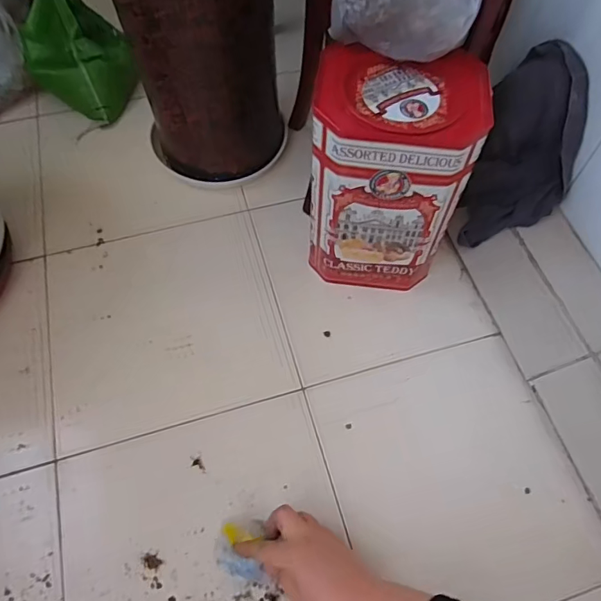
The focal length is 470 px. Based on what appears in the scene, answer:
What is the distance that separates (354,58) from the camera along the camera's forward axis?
0.509 meters

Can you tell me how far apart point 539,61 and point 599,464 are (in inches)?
19.47

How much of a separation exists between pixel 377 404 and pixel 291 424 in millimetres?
110

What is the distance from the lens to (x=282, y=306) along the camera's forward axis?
2.150 ft

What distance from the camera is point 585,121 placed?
0.603m

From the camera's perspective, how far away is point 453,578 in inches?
19.93

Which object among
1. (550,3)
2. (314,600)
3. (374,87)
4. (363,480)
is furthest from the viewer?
(550,3)

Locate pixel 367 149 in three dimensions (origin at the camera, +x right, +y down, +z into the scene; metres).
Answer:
(0.066, -0.145, 0.459)

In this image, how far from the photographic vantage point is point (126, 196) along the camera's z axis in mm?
751

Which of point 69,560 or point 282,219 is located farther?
point 282,219

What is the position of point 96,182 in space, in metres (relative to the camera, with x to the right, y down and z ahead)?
(-0.322, -0.185, 0.766)

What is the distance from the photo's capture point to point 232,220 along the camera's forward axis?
2.399ft

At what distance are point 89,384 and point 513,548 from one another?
54.0 centimetres

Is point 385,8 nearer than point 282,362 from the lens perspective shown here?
Yes

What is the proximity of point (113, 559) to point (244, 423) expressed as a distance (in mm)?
195

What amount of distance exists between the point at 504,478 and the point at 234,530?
1.050 feet

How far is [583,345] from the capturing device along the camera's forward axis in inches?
22.75

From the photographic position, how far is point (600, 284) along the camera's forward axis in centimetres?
62.8

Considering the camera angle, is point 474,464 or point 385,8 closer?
point 385,8

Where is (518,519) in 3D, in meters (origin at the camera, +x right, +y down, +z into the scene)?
(0.253, 0.254, 0.527)

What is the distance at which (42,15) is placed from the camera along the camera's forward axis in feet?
2.513

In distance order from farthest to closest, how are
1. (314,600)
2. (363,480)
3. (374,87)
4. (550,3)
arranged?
1. (550,3)
2. (363,480)
3. (374,87)
4. (314,600)

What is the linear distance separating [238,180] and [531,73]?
17.13 inches
